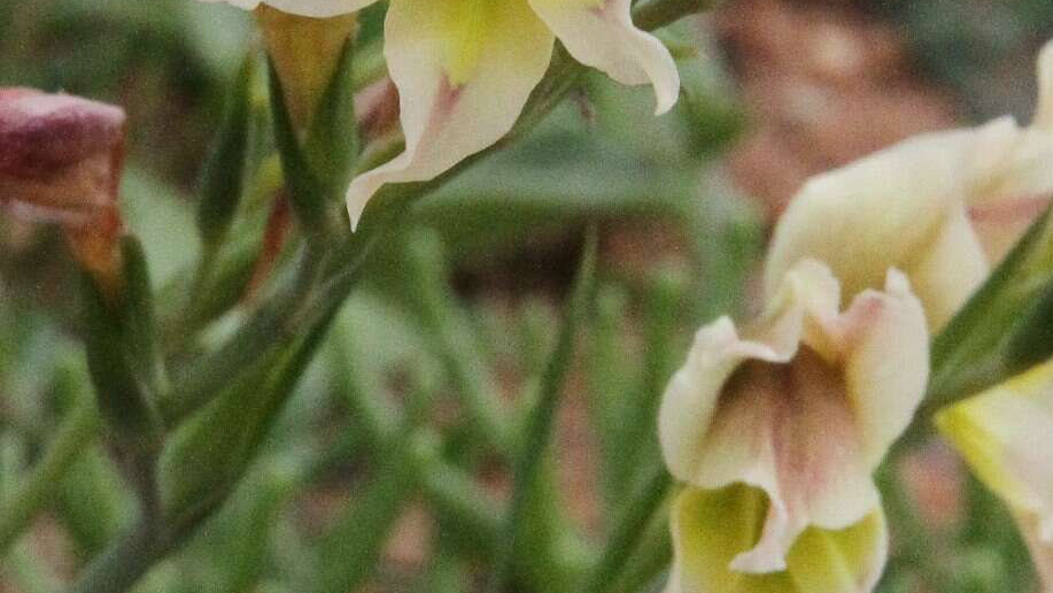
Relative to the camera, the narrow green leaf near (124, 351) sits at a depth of 29.1 cm.
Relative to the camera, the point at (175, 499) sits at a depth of 30.3 cm.
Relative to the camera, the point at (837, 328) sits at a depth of 28.9 cm.
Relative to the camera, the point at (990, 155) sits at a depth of 31.8 cm.
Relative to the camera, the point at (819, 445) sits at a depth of 28.7 cm.
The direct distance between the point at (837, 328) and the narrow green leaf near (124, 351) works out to 5.4 cm.
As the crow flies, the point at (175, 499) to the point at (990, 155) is 7.2 cm.
